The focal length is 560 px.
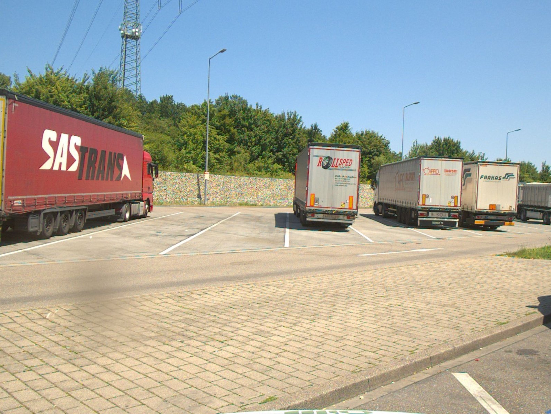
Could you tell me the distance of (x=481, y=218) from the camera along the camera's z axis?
33.1 meters

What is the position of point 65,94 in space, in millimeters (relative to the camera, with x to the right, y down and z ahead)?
(-16089, -8241, 43266)

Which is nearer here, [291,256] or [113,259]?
[113,259]

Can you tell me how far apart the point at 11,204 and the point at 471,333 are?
42.9 feet

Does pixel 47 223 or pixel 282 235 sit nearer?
pixel 47 223

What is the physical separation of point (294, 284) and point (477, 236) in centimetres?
2000

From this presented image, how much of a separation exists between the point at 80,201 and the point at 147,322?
15051 mm

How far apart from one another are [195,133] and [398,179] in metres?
21.5

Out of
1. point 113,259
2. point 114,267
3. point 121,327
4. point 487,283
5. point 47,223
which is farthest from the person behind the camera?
point 47,223

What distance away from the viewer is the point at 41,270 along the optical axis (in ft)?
38.8

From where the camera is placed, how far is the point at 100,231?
21112 mm

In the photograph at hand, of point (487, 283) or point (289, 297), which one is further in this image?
point (487, 283)

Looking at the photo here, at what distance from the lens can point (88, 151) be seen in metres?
20.7

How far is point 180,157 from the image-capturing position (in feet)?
166

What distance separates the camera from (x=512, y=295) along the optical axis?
28.6 ft

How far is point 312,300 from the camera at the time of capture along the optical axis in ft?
26.0

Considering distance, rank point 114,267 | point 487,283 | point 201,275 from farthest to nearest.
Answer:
point 114,267 > point 201,275 > point 487,283

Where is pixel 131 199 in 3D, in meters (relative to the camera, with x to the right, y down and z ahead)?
(-6.79, -0.36, 26.55)

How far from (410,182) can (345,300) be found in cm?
2723

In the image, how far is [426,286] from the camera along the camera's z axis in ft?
31.0

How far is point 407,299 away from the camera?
8.32 meters

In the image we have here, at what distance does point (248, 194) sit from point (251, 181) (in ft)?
4.17

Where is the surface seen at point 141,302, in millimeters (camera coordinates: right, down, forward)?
(-1768, 1196, 7405)
